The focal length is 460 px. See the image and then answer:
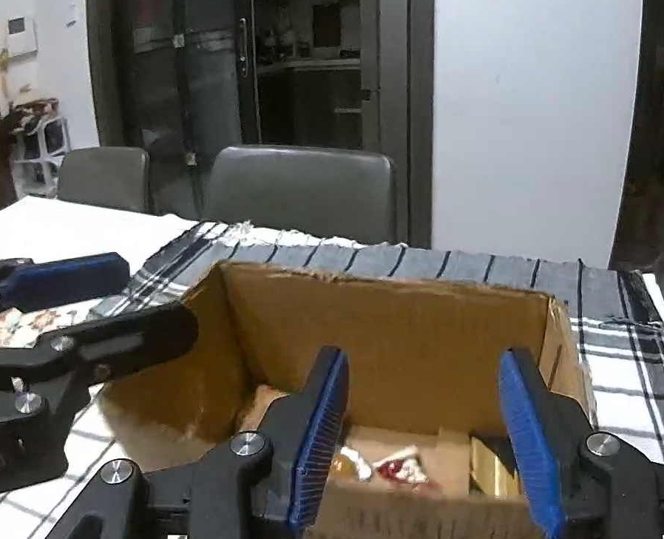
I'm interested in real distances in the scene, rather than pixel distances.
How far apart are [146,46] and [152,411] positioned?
76.16 inches

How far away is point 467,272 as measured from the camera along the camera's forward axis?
1.879 feet

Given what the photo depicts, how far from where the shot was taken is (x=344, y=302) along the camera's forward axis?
298 mm

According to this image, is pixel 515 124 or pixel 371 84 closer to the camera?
pixel 515 124

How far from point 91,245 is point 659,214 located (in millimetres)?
2895

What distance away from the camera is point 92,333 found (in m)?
0.117

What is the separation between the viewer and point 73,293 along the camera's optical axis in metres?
0.168

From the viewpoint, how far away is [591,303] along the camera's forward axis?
475 mm

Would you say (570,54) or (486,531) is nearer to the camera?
(486,531)

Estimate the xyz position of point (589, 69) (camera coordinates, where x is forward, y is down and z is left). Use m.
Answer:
(1.017, -0.553, -0.690)

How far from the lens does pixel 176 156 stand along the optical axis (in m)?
1.926

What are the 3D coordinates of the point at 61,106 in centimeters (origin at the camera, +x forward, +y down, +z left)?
(194.9, -77.7, 144.5)

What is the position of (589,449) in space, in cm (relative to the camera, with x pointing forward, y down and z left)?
(7.0, 3.5, -4.6)

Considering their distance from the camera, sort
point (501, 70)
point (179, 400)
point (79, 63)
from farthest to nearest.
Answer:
point (79, 63)
point (501, 70)
point (179, 400)

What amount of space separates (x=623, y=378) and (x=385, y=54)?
1.356 metres

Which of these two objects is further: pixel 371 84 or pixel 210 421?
pixel 371 84

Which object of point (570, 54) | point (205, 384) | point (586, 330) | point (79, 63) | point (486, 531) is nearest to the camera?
point (486, 531)

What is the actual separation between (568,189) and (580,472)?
134.8 centimetres

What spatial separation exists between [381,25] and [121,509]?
63.21 inches

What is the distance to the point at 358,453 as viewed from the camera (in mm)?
334

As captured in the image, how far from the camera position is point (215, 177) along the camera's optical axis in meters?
0.820

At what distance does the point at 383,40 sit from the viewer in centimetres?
141.7

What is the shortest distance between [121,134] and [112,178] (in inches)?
51.00
